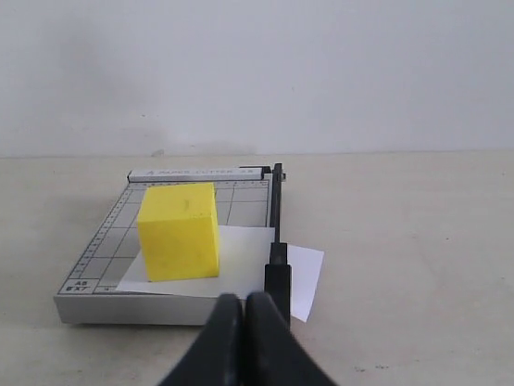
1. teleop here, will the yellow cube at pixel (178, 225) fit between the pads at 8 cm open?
yes
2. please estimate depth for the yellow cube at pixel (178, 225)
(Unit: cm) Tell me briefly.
35.9 cm or so.
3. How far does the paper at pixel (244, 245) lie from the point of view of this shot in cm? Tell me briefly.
42.3 cm.
